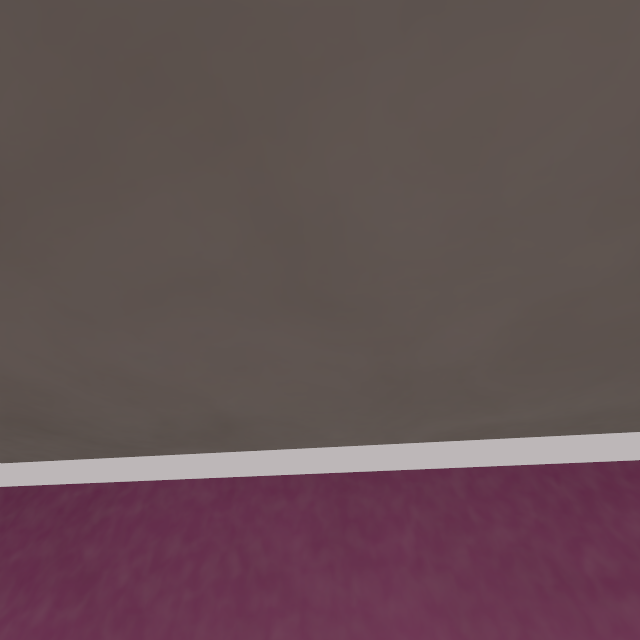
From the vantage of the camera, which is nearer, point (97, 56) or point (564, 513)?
point (97, 56)

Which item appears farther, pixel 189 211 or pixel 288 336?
pixel 288 336

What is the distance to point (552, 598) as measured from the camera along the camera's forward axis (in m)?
0.626

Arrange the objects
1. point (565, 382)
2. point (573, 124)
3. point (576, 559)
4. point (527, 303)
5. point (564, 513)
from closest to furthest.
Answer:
point (573, 124) < point (527, 303) < point (565, 382) < point (576, 559) < point (564, 513)

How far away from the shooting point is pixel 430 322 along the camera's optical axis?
44.1cm

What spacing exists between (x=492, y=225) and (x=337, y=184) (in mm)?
196

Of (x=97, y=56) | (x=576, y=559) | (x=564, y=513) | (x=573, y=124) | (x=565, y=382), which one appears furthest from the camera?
(x=564, y=513)

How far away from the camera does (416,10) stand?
7.51 inches

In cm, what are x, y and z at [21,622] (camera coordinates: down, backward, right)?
(82.2, -70.3, -81.1)

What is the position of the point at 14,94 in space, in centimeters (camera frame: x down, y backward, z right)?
(-19.3, -22.2, -26.2)

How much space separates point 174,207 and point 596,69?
410mm

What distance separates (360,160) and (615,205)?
303 mm

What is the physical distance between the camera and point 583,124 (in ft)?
0.794

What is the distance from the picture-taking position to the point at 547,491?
0.765 meters

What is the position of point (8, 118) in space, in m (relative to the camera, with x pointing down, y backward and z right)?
(-0.182, -0.234, -0.281)

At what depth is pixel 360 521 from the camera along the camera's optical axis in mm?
767

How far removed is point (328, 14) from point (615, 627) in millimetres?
1204

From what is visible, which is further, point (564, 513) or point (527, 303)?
point (564, 513)

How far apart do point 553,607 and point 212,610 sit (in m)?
0.843

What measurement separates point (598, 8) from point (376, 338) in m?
0.398

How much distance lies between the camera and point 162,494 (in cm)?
87.6

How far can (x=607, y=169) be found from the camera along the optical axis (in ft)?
0.887

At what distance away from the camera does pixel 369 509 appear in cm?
78.4
